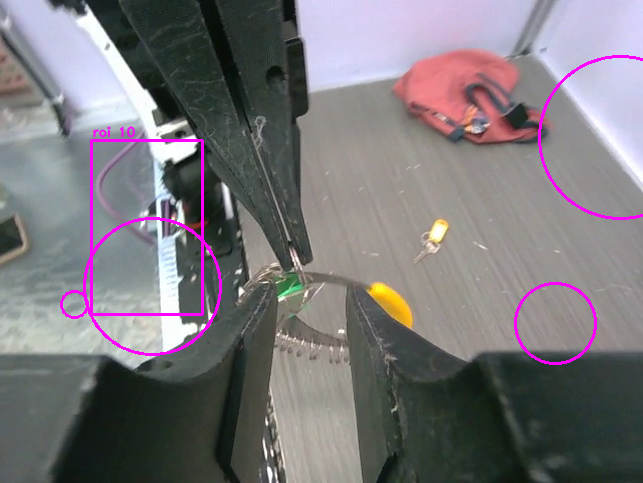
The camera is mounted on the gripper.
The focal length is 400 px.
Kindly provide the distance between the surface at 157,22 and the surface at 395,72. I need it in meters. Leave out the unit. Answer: 0.864
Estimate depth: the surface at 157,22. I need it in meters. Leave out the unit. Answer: 0.122
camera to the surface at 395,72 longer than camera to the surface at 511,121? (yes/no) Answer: Yes
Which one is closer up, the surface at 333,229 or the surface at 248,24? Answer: surface at 248,24
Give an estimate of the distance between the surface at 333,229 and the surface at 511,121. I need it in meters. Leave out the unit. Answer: 0.396
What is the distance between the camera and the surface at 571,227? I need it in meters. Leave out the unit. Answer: 0.652
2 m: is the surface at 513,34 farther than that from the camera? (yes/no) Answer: No
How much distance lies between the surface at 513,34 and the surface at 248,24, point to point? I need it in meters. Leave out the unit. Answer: 0.972
